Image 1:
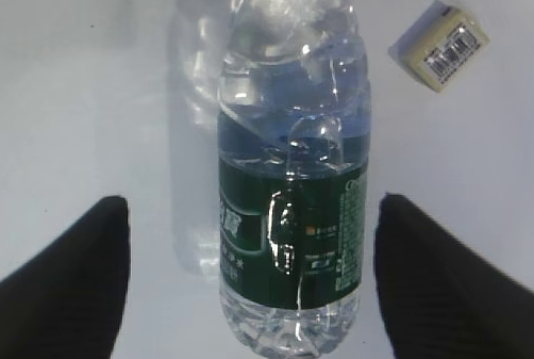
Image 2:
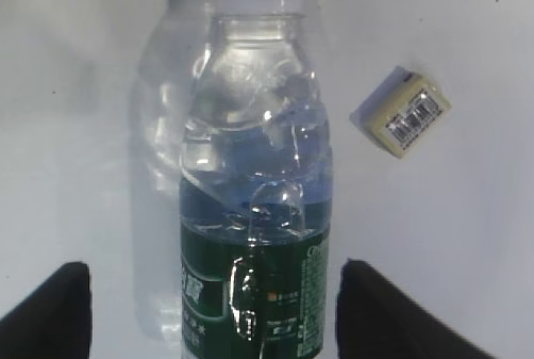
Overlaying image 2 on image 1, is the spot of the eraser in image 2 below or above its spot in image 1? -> below
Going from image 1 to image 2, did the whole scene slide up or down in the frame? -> down
